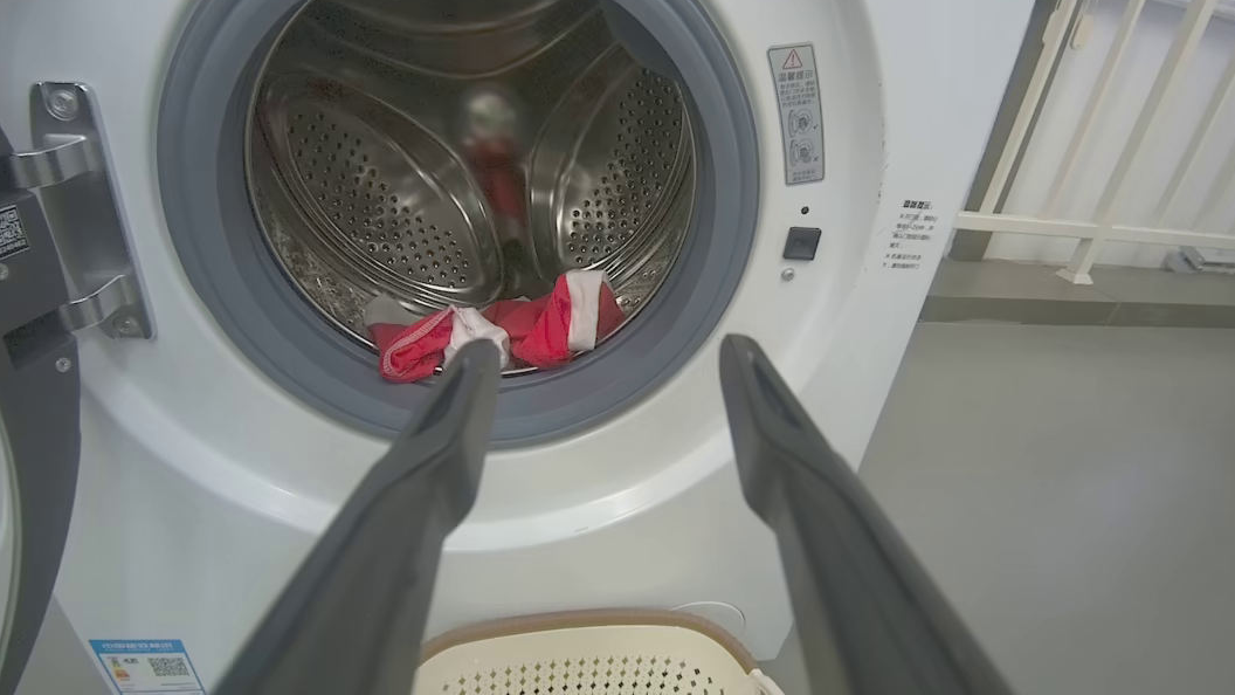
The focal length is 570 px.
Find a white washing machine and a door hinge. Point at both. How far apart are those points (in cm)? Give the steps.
White washing machine: pixel (183, 2), depth ≈ 26.3 cm
Door hinge: pixel (63, 170), depth ≈ 26.7 cm
Offset in the image plane ≈ 10.1 cm
Depth offset = 26.7 - 26.3 = 0.4 cm
Total distance = √(offset in the image plane² + depth offset²) = √(10.1² + 0.4²) = 10.1 cm
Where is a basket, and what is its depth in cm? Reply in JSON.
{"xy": [604, 652], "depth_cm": 49.5}
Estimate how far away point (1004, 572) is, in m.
0.76
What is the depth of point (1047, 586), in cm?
74.0
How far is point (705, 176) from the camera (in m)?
0.36
